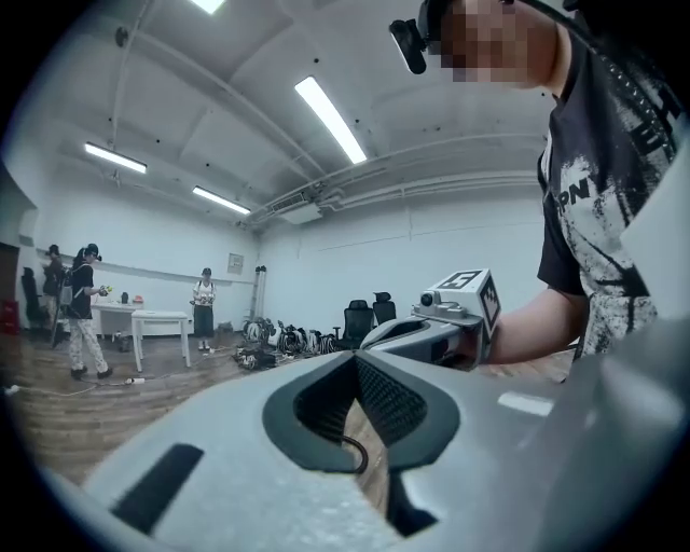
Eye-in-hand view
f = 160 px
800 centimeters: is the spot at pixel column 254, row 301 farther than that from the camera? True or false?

False

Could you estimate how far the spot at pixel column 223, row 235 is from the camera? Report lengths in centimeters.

370.7

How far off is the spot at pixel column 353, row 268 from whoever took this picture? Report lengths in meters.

3.095

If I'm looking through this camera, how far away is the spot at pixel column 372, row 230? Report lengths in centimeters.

304.0

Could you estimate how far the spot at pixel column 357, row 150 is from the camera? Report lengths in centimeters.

165.8

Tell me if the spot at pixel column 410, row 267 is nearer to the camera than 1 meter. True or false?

False

